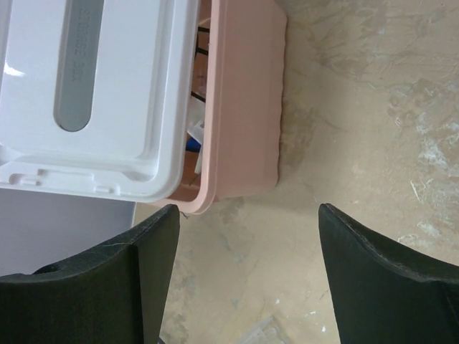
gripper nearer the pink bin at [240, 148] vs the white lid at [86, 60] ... the pink bin
